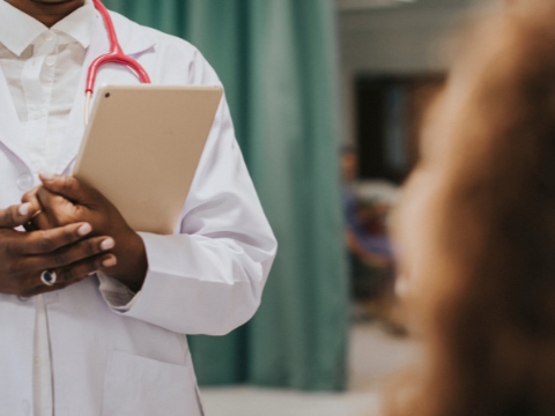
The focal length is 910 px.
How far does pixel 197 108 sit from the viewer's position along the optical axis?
3.01 ft

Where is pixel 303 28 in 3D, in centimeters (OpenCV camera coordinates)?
(11, -74, 378)

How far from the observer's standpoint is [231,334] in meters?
3.84

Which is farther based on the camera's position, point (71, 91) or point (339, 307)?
point (339, 307)

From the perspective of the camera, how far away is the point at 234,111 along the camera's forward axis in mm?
3793

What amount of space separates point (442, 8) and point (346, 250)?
507 cm

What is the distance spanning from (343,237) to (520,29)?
326cm

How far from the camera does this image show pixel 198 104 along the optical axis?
911mm

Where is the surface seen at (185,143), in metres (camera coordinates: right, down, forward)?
(-0.10, -0.07, 0.95)

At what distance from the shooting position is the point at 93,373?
40.7 inches

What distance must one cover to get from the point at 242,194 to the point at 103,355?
9.7 inches

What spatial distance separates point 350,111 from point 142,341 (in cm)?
811

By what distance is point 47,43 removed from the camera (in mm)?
1127

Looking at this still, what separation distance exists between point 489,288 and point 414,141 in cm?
19

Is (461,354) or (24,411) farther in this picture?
(24,411)

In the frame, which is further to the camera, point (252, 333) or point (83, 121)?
point (252, 333)

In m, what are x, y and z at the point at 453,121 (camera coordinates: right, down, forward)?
(0.09, -0.04, 0.48)

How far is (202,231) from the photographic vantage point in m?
1.07

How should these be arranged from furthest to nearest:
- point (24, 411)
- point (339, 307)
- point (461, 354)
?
point (339, 307)
point (24, 411)
point (461, 354)

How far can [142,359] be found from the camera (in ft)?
3.44

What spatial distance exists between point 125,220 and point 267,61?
2771mm

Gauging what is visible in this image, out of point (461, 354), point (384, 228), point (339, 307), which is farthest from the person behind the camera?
point (384, 228)

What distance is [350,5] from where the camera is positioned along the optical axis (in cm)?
812
